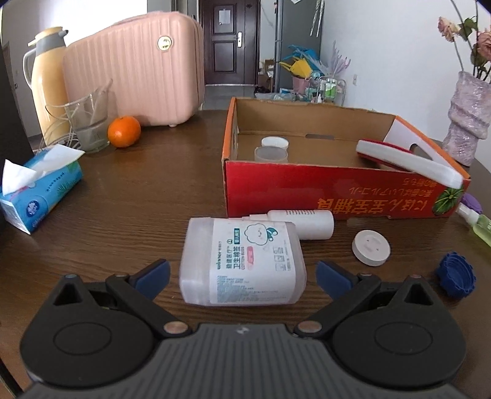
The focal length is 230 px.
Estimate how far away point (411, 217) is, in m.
0.236
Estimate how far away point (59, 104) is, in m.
0.370
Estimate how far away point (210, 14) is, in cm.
326.6
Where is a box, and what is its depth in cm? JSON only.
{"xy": [307, 196], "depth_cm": 21.1}
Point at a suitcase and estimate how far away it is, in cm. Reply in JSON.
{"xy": [138, 71], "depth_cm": 34.4}
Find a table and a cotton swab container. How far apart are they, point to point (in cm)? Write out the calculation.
Table: pixel (129, 214), depth ≈ 24.2 cm
Cotton swab container: pixel (242, 263), depth ≈ 14.5 cm
Offset across the image ≈ 13.4 cm
Depth offset = 24.2 - 14.5 = 9.7 cm
Total distance = √(offset across the image² + depth offset²) = √(13.4² + 9.7²) = 16.5 cm
